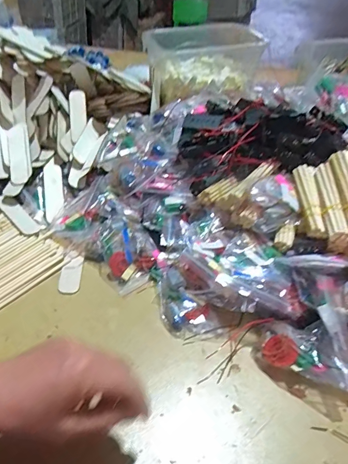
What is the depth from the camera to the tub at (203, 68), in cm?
80.7
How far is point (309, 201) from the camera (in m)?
0.427
